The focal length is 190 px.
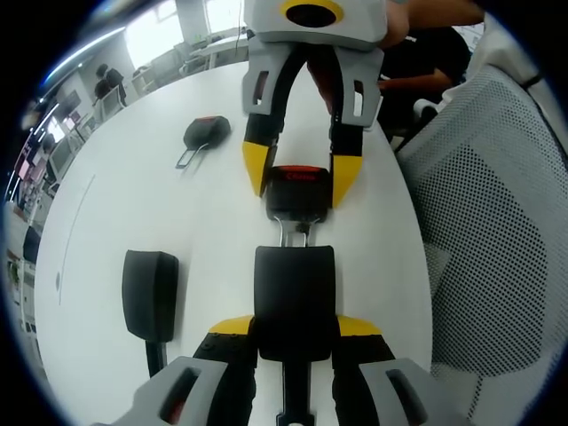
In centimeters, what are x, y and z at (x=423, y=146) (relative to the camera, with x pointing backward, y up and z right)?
(-15.7, 8.7, 14.5)

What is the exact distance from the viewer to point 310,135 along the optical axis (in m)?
0.20

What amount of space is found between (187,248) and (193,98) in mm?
328

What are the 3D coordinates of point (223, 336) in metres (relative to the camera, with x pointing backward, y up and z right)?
(-0.078, -0.055, -0.034)

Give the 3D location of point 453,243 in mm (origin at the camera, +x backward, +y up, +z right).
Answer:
(-130, -17, 155)

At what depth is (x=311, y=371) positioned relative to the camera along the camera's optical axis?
10.5 cm

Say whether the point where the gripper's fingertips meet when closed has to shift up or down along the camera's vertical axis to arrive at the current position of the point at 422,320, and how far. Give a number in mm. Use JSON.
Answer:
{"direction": "down", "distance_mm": 21}

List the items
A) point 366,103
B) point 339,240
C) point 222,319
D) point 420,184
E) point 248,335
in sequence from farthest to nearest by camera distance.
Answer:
point 420,184 > point 339,240 > point 222,319 > point 366,103 > point 248,335

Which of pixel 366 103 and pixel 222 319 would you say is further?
pixel 222 319

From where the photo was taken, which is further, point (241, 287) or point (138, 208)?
point (138, 208)

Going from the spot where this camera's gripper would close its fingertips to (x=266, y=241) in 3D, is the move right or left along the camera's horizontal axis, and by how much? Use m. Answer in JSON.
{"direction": "left", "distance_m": 0.023}

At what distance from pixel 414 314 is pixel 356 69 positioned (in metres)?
0.19

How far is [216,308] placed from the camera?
0.414ft

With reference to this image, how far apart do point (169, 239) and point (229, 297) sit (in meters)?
0.08

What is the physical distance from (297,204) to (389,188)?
10.1 cm

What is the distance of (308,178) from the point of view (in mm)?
142

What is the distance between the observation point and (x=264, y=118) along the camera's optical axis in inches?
4.84

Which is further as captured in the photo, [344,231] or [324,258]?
[344,231]

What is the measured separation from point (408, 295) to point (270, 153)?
15.9 cm

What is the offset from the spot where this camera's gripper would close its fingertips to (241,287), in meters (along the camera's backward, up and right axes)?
(-0.018, 0.012, -0.041)

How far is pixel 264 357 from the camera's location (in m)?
0.09

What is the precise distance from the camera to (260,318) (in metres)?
0.10

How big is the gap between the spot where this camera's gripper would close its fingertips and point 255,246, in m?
0.06

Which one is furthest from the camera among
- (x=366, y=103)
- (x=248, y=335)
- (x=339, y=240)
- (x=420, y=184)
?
(x=420, y=184)

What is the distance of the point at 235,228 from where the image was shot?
0.507ft

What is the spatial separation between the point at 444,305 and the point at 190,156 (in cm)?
32.4

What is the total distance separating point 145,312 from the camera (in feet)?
0.33
